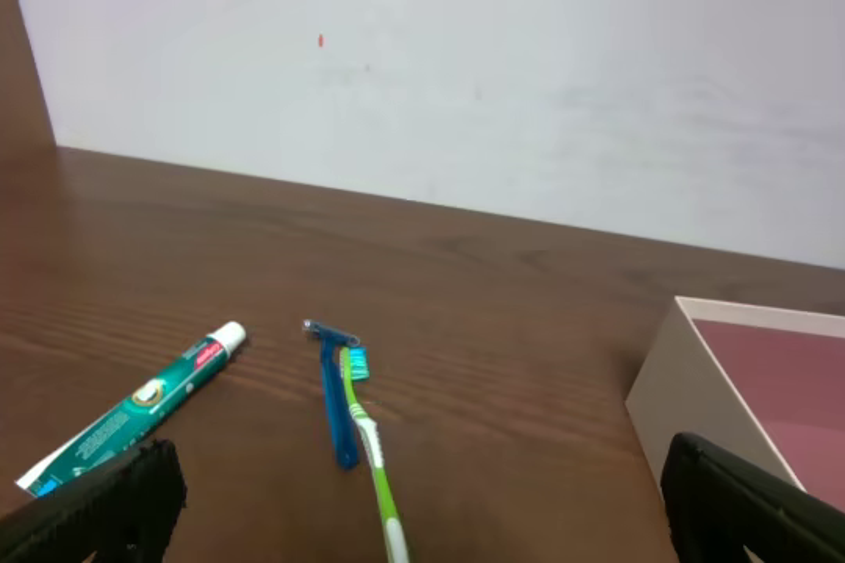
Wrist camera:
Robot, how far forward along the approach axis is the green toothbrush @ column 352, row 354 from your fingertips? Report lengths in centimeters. 22.8cm
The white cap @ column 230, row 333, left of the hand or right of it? left
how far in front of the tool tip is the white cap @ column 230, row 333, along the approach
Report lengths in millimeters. 224mm
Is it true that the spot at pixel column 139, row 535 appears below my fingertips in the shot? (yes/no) yes
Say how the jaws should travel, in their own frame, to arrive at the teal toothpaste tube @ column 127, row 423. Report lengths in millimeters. 158mm left, then 122mm down, then 147mm forward
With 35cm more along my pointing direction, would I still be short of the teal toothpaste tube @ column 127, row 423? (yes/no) no
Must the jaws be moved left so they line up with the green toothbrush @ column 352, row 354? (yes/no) yes
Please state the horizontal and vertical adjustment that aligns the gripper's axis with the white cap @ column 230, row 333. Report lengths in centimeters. 12.2cm left, then 11.2cm down
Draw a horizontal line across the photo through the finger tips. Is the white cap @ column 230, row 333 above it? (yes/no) yes
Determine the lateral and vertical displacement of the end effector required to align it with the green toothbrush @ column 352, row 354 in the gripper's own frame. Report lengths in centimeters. 4.0cm left, then 13.0cm down
